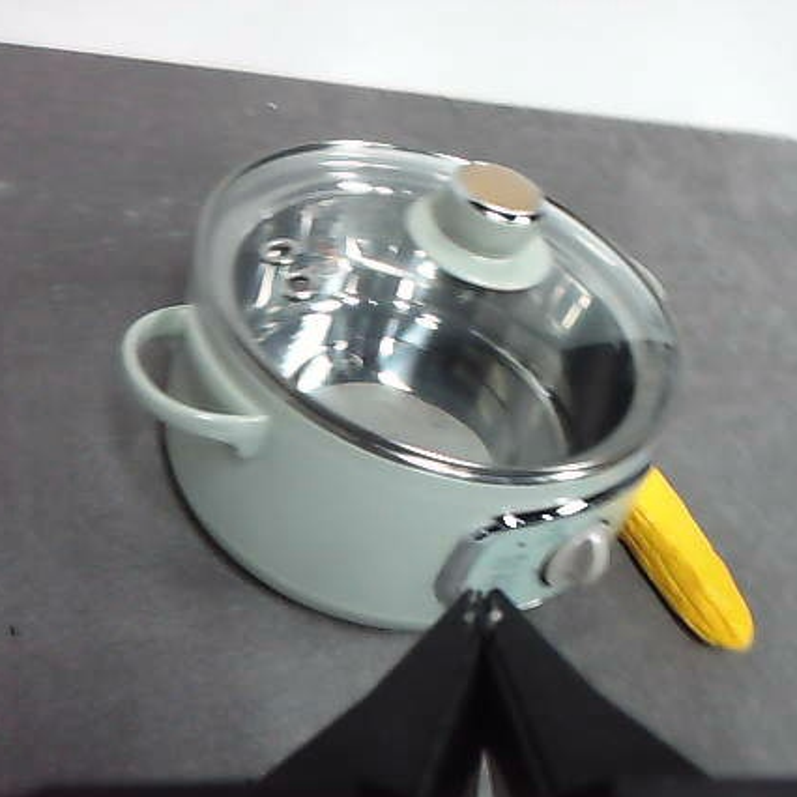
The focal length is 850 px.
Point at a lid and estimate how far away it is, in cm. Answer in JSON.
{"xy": [375, 309], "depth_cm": 49.6}
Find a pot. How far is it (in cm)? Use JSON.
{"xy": [412, 399], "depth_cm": 52.3}
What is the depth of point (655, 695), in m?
0.456
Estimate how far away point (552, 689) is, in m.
0.096
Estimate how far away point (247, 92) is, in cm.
73.7
